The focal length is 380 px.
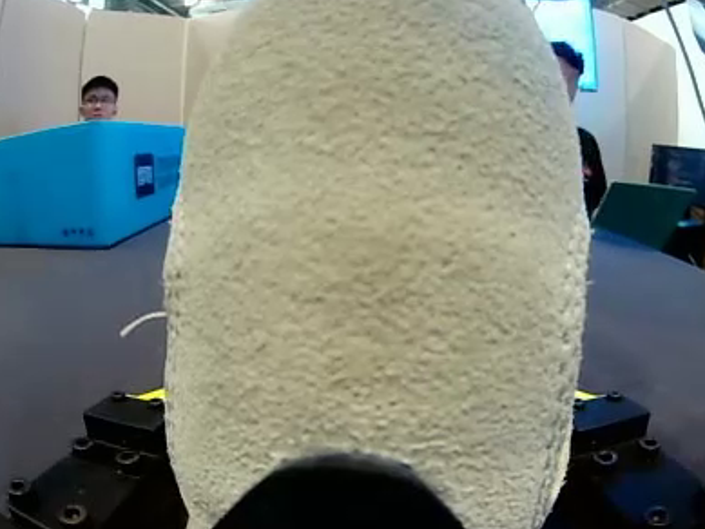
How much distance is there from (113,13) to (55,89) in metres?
0.68

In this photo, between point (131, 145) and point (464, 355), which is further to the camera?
point (131, 145)

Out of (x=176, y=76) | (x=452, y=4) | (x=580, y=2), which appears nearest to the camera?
(x=452, y=4)

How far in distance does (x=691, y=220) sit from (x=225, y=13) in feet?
11.44

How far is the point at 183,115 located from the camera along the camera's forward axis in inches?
97.45

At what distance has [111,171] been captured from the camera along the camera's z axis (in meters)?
0.36

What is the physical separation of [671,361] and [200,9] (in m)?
6.04

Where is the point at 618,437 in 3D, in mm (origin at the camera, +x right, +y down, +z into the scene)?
(55, 38, 60)

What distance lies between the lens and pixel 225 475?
0.05 metres

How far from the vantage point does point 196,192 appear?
5.2 centimetres

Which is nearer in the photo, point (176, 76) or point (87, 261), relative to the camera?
point (87, 261)

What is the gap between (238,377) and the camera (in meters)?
0.05

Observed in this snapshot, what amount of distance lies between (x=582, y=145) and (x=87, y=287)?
60.19 inches

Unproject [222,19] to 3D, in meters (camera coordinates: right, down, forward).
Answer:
(-0.979, -1.759, 2.258)

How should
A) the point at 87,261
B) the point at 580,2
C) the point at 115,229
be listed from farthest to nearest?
the point at 580,2, the point at 115,229, the point at 87,261

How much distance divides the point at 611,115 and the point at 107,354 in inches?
106.19

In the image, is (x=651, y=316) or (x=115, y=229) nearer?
(x=651, y=316)

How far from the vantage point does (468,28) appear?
4.5cm

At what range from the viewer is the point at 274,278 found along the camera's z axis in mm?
46

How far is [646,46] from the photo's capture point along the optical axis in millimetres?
1809

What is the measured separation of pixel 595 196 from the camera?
47.02 inches

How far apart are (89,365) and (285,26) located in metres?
0.19

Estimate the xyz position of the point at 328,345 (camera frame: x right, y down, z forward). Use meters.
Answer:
(-0.003, 0.010, 0.045)
